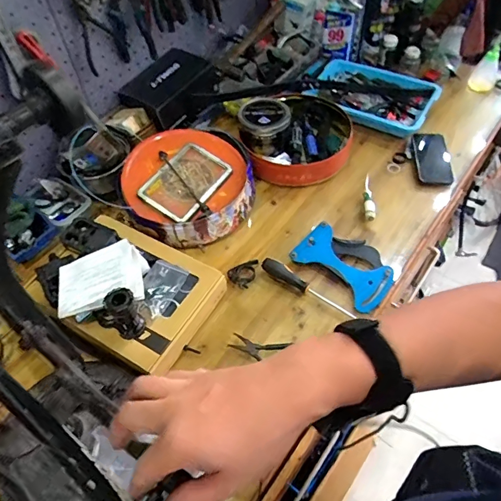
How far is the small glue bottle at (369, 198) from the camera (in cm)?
93.2
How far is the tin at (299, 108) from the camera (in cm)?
102.2
